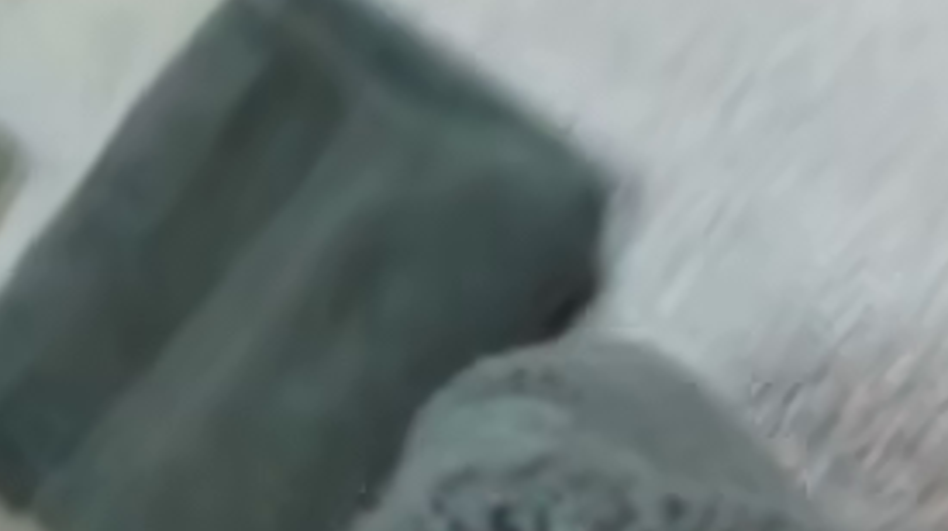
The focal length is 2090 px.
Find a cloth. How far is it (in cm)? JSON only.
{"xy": [325, 215], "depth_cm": 46.6}
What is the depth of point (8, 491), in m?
0.515
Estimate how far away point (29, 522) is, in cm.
53.6
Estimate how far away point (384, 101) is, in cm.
46.9
